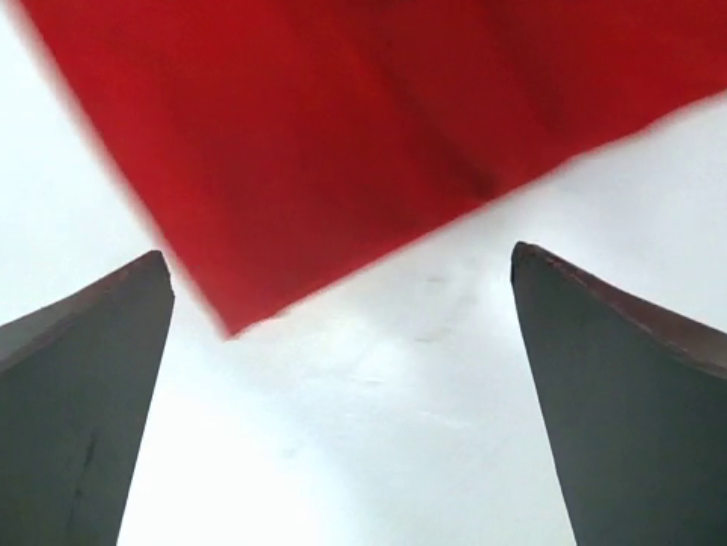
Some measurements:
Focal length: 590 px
Along the line the hand is pointing, how far ahead of the fingertips does the red cloth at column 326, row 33 lie (cm)?

13.3

How much lateral travel brings the tool tip in line with the red cloth (cm)? Use signs: + is right.

-0.8

